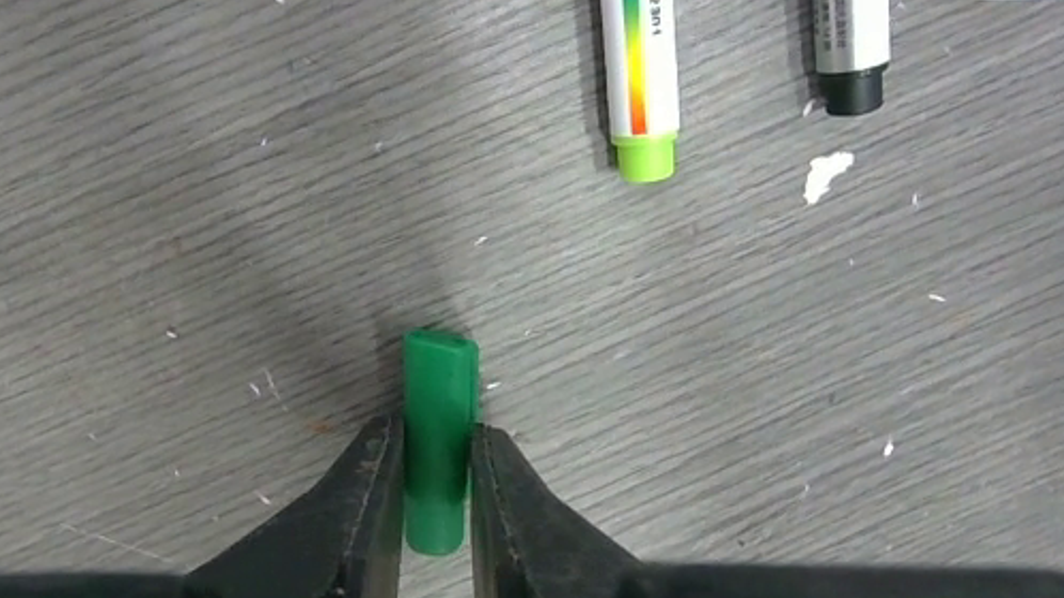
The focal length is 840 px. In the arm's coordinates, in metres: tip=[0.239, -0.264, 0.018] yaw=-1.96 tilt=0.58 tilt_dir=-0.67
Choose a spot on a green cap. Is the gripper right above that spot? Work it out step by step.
Green cap: at (646, 159)
Where the gripper would land: (432, 438)
Offset right in the picture: about 0.032 m
Offset up in the picture: about 0.050 m
Picture right, in the arm's axes = (cos(yaw), sin(yaw)) = (cos(-1.96), sin(-1.96)) = (-0.379, -0.925)
Picture up, in the arm's axes = (-sin(yaw), cos(yaw)) = (0.925, -0.379)
Move = offset right * picture right + offset up * picture up = 0.032 * (-0.379, -0.925) + 0.050 * (0.925, -0.379) = (0.034, -0.049) m
Target = tip + move = (0.239, -0.264) + (0.034, -0.049) = (0.273, -0.313) m
Length of the move = sqrt(0.034^2 + (-0.049)^2) = 0.060 m
Lined up (within 0.02 m)? 0.060 >= 0.02, so no
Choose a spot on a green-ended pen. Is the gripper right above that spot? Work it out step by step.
Green-ended pen: at (627, 84)
Where the gripper would land: (432, 438)
Offset right in the picture: about 0.028 m
Offset up in the picture: about 0.061 m
Picture right, in the arm's axes = (cos(yaw), sin(yaw)) = (cos(-1.96), sin(-1.96)) = (-0.379, -0.925)
Picture up, in the arm's axes = (-sin(yaw), cos(yaw)) = (0.925, -0.379)
Move = offset right * picture right + offset up * picture up = 0.028 * (-0.379, -0.925) + 0.061 * (0.925, -0.379) = (0.046, -0.049) m
Target = tip + move = (0.239, -0.264) + (0.046, -0.049) = (0.285, -0.313) m
Length of the move = sqrt(0.046^2 + (-0.049)^2) = 0.067 m
Lined up (within 0.02 m)? 0.067 >= 0.02, so no
